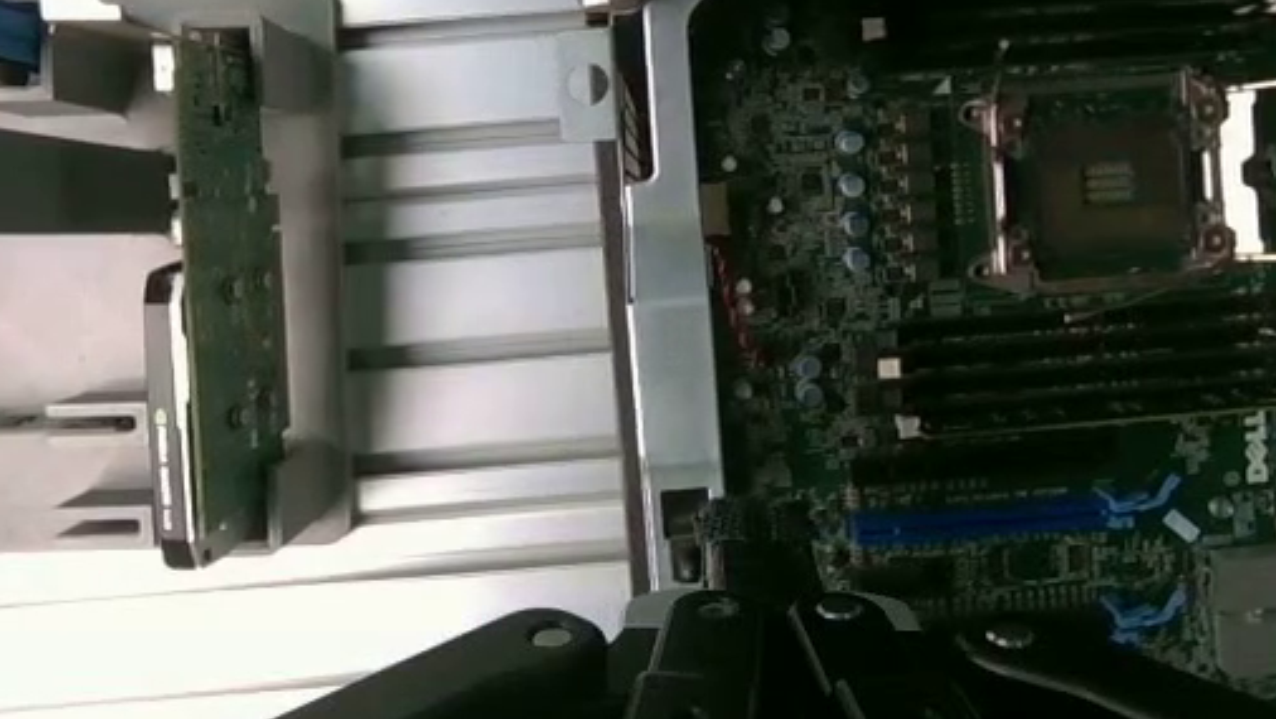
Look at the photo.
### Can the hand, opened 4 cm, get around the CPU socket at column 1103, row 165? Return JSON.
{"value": false}

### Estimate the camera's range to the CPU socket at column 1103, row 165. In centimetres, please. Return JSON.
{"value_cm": 35.3}

